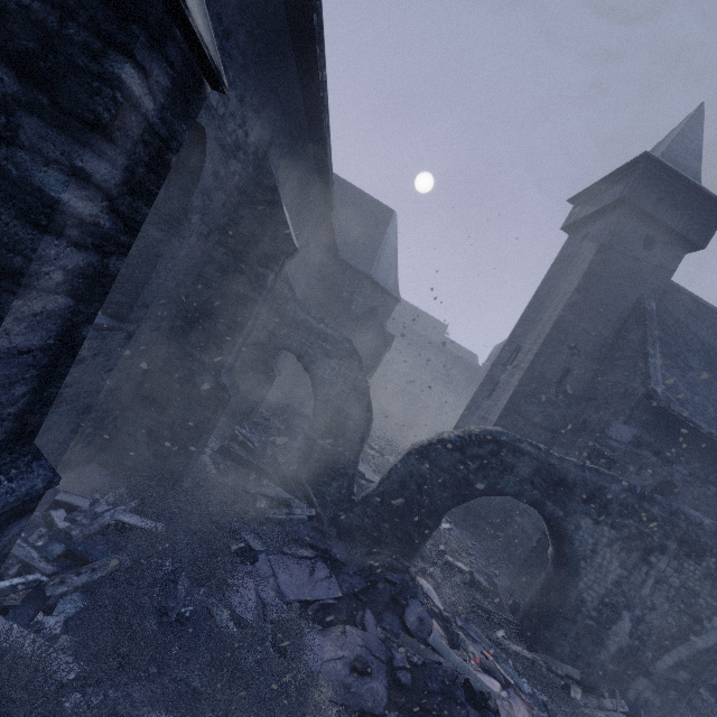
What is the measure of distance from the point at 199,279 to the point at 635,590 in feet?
34.5

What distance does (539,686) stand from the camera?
6.91 m

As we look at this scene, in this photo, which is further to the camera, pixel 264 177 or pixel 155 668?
pixel 264 177

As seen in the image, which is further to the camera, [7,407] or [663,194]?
[663,194]

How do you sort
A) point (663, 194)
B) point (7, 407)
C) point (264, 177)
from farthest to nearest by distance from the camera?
point (663, 194) → point (264, 177) → point (7, 407)

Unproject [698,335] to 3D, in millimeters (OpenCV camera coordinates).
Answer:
(13189, -891, 13906)

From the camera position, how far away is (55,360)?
7.43 feet

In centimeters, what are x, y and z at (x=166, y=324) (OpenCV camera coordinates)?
(-318, -57, 594)

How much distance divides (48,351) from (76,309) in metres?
0.29

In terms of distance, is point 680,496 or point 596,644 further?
point 680,496

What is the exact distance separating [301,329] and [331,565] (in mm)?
5132

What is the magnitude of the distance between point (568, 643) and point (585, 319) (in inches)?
415

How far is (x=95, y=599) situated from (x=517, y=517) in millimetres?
13443

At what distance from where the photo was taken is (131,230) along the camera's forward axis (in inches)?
91.2

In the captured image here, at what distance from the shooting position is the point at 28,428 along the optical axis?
234cm

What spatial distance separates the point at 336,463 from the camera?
8758 mm

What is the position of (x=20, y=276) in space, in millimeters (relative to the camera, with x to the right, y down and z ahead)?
(-1689, -412, 1793)

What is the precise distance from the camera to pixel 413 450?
778 centimetres

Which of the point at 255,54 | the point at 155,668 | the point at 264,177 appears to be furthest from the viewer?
the point at 264,177

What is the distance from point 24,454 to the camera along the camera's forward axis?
2342mm

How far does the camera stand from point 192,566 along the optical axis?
4.73 metres

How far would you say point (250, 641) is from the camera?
436cm

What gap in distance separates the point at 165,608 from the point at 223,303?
429cm
